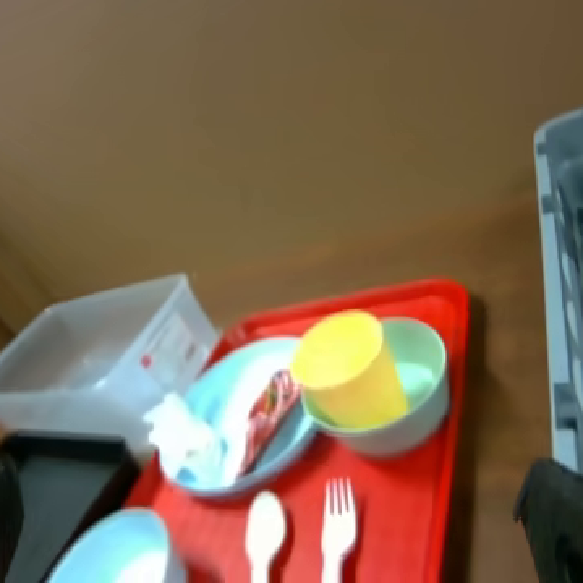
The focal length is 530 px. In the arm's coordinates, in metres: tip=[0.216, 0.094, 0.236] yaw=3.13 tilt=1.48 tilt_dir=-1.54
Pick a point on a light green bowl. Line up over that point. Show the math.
Light green bowl: at (386, 439)
Spot straight below the gripper: below the image
Gap right in the image ≈ -0.023 m
Gap up in the image ≈ 0.200 m
Image right, in the arm's axes = (cos(yaw), sin(yaw)) = (cos(3.13), sin(3.13)) = (-1.000, 0.012)
Image up, in the arm's axes = (-sin(yaw), cos(yaw)) = (-0.012, -1.000)
Move = gap right * image right + gap up * image up = -0.023 * (-1.000, 0.012) + 0.200 * (-0.012, -1.000) = (0.021, -0.200) m
Target = tip + move = (0.216, 0.094) + (0.021, -0.200) = (0.237, -0.106) m
Length of the move = sqrt(0.021^2 + (-0.200)^2) = 0.201 m
Lined up before moving (within 0.02 m)? 0.201 >= 0.02, so no
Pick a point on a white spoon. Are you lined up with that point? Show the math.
White spoon: at (264, 533)
Spot straight below the gripper: below the image
Gap right in the image ≈ -0.133 m
Gap up in the image ≈ 0.177 m
Image right, in the arm's axes = (cos(yaw), sin(yaw)) = (cos(3.13), sin(3.13)) = (-1.000, 0.012)
Image up, in the arm's axes = (-sin(yaw), cos(yaw)) = (-0.012, -1.000)
Move = gap right * image right + gap up * image up = -0.133 * (-1.000, 0.012) + 0.177 * (-0.012, -1.000) = (0.131, -0.179) m
Target = tip + move = (0.216, 0.094) + (0.131, -0.179) = (0.347, -0.085) m
Length of the move = sqrt(0.131^2 + (-0.179)^2) = 0.222 m
Lined up (within 0.02 m)? 0.222 >= 0.02, so no
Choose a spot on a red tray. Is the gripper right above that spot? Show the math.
Red tray: at (400, 485)
Spot straight below the gripper: below the image
Gap right in the image ≈ -0.028 m
Gap up in the image ≈ 0.188 m
Image right, in the arm's axes = (cos(yaw), sin(yaw)) = (cos(3.13), sin(3.13)) = (-1.000, 0.012)
Image up, in the arm's axes = (-sin(yaw), cos(yaw)) = (-0.012, -1.000)
Move = gap right * image right + gap up * image up = -0.028 * (-1.000, 0.012) + 0.188 * (-0.012, -1.000) = (0.026, -0.188) m
Target = tip + move = (0.216, 0.094) + (0.026, -0.188) = (0.242, -0.094) m
Length of the move = sqrt(0.026^2 + (-0.188)^2) = 0.190 m
Lined up (within 0.02 m)? 0.190 >= 0.02, so no
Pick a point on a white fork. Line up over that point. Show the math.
White fork: at (339, 507)
Spot straight below the gripper: below the image
Gap right in the image ≈ -0.074 m
Gap up in the image ≈ 0.182 m
Image right, in the arm's axes = (cos(yaw), sin(yaw)) = (cos(3.13), sin(3.13)) = (-1.000, 0.012)
Image up, in the arm's axes = (-sin(yaw), cos(yaw)) = (-0.012, -1.000)
Move = gap right * image right + gap up * image up = -0.074 * (-1.000, 0.012) + 0.182 * (-0.012, -1.000) = (0.072, -0.183) m
Target = tip + move = (0.216, 0.094) + (0.072, -0.183) = (0.288, -0.089) m
Length of the move = sqrt(0.072^2 + (-0.183)^2) = 0.197 m
Lined up before moving (within 0.02 m)? 0.197 >= 0.02, so no
